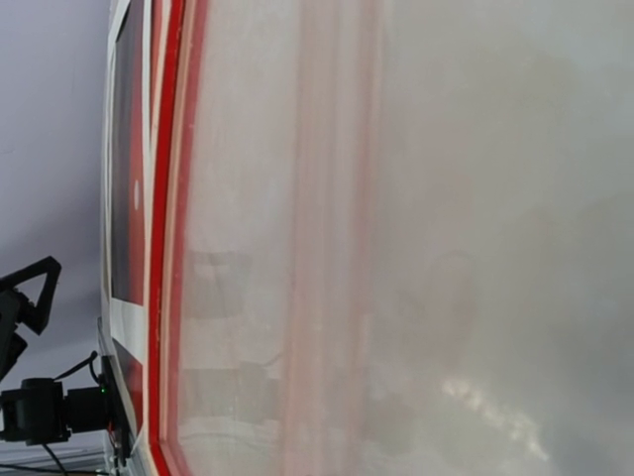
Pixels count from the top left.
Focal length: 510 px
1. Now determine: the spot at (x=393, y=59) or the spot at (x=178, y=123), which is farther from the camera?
The spot at (x=178, y=123), it's more distant.
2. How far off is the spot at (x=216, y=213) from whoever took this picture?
Depth: 25.0cm.
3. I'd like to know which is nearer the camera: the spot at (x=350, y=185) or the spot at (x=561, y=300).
The spot at (x=561, y=300) is closer.
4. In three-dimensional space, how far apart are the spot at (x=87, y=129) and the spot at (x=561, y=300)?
Approximately 80.0cm.
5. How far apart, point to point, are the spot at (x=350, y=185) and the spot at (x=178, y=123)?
roughly 17.9cm
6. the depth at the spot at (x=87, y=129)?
Close to 75.3cm.
